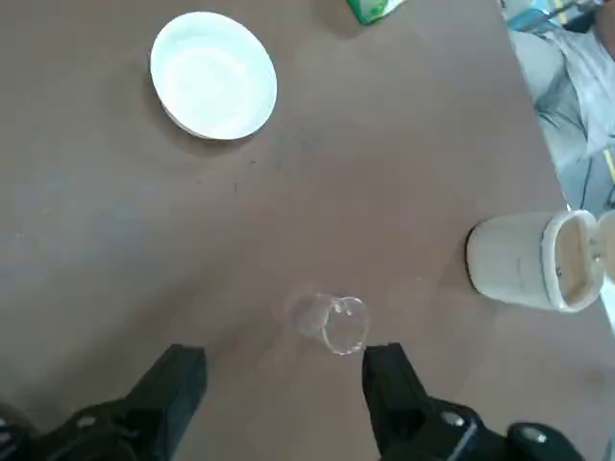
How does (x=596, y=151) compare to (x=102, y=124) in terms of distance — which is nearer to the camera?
(x=102, y=124)

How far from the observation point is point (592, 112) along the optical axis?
3.506 ft

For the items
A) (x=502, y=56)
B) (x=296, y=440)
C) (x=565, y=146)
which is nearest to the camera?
(x=296, y=440)

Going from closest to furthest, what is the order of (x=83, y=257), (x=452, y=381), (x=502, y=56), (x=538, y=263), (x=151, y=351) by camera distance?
(x=83, y=257) < (x=151, y=351) < (x=538, y=263) < (x=452, y=381) < (x=502, y=56)

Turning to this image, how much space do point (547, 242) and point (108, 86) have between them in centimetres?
52.3

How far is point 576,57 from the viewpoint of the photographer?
3.530 ft

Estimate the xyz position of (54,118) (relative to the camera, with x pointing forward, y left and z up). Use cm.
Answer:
(32.4, 22.5, 10.2)

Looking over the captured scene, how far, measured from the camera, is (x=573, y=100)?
1072 millimetres

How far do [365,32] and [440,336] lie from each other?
0.444 metres

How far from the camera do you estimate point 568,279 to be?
53.2 cm

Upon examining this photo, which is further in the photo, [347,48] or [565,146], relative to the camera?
[565,146]

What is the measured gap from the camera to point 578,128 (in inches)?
42.74

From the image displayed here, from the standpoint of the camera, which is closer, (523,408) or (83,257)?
(83,257)

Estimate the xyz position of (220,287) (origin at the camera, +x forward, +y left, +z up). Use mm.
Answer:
(392, 95, -56)

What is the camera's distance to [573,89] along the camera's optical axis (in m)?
1.067

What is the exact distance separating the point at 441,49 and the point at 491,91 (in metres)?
0.127

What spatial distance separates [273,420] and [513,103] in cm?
64.3

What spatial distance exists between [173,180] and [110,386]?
20.3cm

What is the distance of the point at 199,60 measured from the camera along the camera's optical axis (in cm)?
35.7

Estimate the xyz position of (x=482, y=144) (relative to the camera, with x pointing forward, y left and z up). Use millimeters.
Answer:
(610, -284, 149)

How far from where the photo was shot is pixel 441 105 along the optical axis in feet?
1.847

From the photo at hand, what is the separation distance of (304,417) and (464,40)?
607 mm

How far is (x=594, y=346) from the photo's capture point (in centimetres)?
77.2
